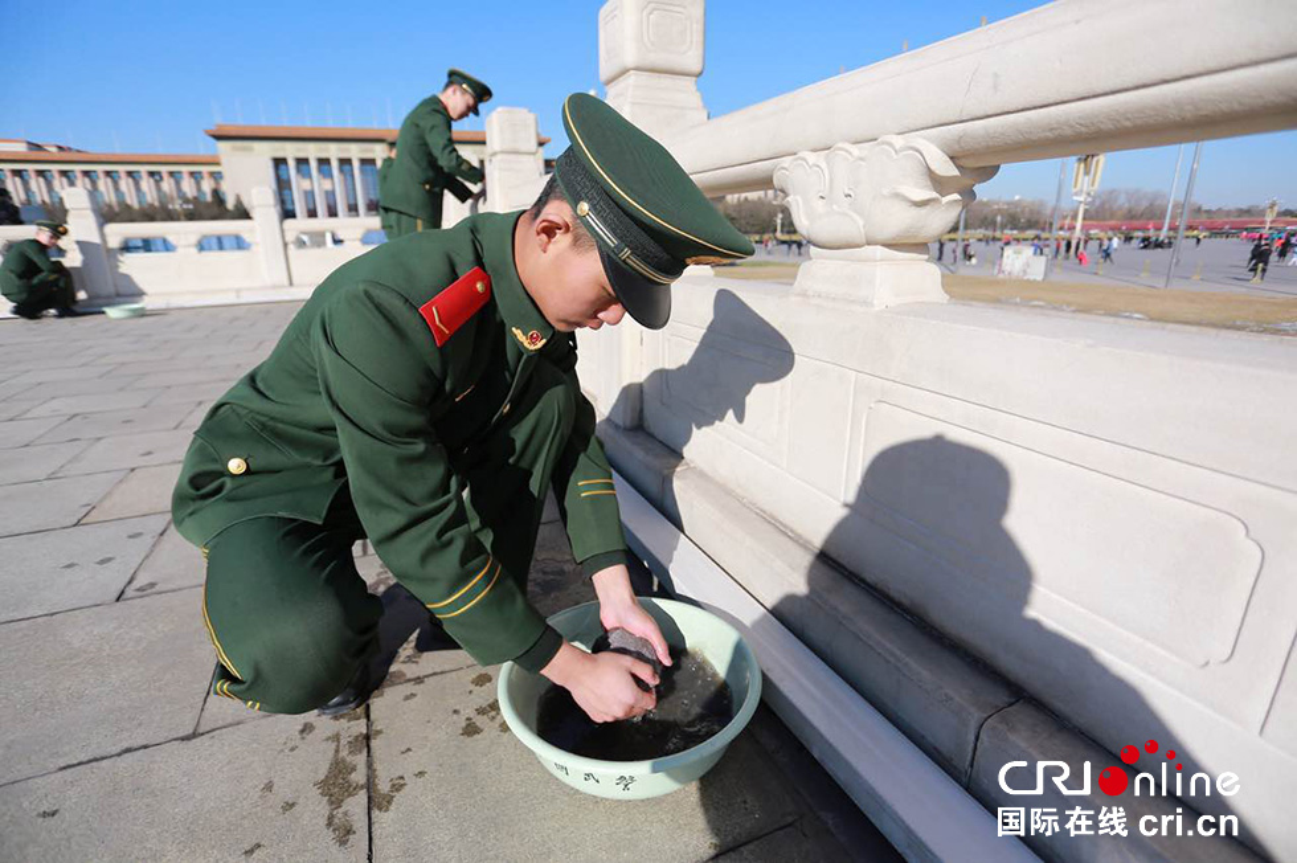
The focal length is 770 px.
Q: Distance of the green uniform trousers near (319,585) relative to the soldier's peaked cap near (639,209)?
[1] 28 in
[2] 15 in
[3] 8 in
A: [1]
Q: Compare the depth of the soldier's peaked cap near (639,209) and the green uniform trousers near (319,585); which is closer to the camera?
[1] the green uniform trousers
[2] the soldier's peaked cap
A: [2]
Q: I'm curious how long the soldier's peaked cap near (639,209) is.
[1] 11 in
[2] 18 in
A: [1]
